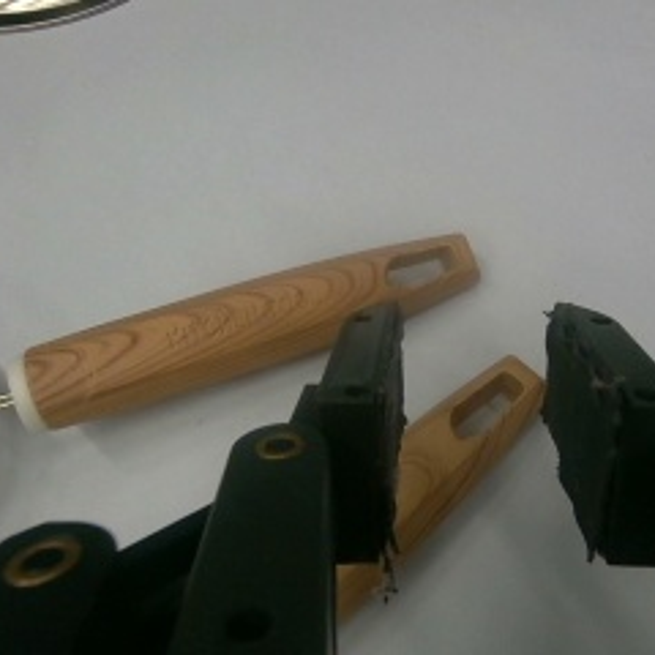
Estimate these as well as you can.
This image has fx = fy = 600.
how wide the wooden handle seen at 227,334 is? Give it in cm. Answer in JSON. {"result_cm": 2.1}
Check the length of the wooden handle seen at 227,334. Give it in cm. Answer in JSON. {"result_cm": 12.1}
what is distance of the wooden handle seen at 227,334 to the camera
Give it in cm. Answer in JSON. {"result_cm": 14.8}
